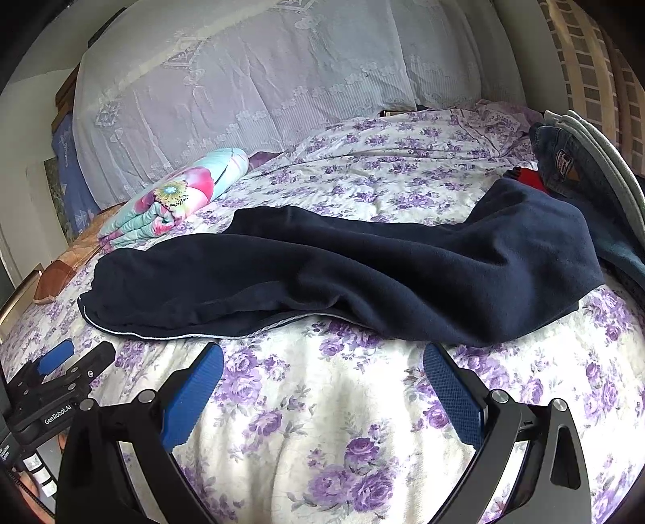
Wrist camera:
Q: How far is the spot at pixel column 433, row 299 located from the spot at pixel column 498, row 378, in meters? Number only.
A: 0.069
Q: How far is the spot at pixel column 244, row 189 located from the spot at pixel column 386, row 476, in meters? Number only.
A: 0.709
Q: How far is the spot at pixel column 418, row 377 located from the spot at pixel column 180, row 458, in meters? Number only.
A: 0.161
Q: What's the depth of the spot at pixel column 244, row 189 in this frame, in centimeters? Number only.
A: 65.5
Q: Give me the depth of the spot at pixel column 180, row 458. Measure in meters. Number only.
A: 0.104
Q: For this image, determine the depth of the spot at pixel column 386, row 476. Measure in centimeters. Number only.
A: 8.9
